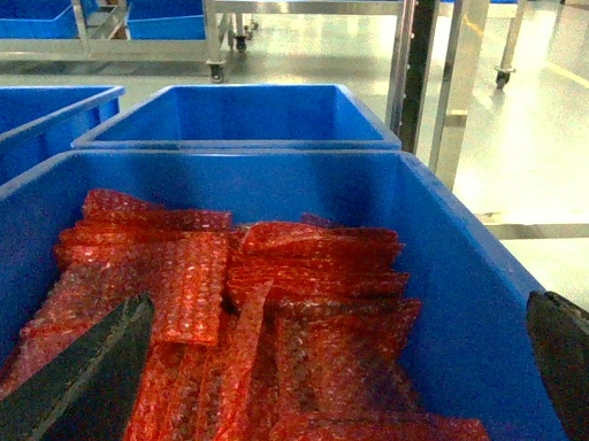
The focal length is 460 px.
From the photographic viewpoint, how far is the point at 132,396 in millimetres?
91

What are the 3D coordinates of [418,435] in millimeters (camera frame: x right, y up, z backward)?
(64, -112, -243)

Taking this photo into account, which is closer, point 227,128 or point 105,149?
point 105,149

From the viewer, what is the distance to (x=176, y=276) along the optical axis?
1.159 feet

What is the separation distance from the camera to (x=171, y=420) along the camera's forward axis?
25.9cm

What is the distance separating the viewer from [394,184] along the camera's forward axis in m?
0.456

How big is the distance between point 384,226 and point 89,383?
1.367 feet

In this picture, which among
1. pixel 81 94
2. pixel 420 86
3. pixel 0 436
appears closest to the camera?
pixel 0 436

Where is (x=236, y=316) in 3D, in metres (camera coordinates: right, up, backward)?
(-0.042, -0.070, -0.339)

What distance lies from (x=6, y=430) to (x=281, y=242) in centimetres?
31.3

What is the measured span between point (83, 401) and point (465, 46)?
735 millimetres

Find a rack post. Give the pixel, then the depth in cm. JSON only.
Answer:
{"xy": [425, 38], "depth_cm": 68.7}

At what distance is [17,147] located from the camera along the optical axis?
53.8 cm

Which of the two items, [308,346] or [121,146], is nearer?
[308,346]

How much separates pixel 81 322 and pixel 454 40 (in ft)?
2.088

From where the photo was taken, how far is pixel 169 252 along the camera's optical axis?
0.379m

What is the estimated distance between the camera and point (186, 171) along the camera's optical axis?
0.459 m

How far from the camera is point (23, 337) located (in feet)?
1.035
